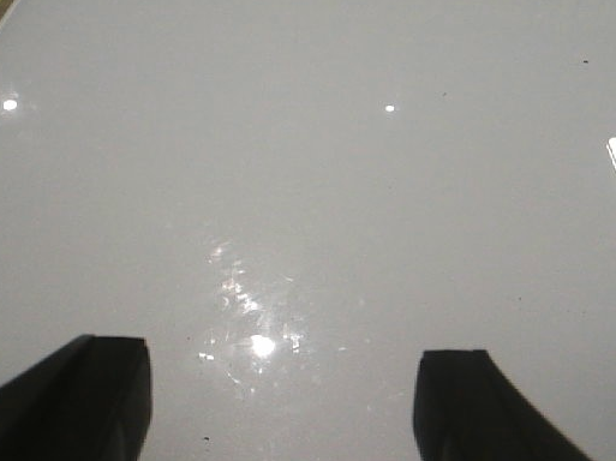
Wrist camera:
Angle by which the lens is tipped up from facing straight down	42 degrees
